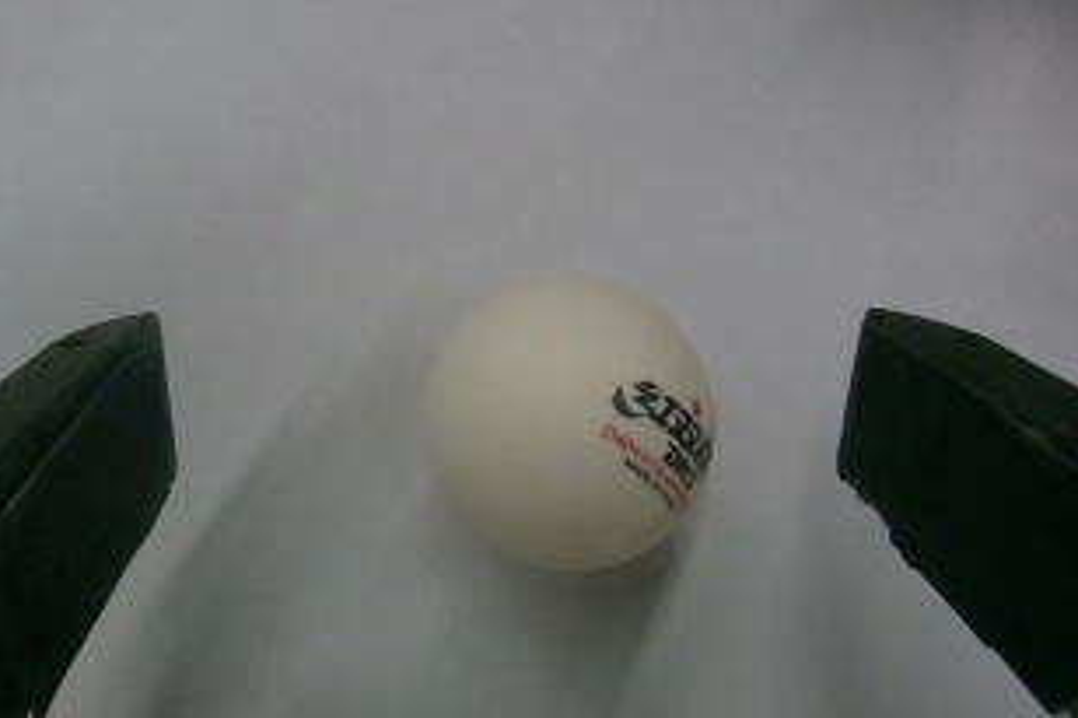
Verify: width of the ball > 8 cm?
No
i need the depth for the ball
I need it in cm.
9.0
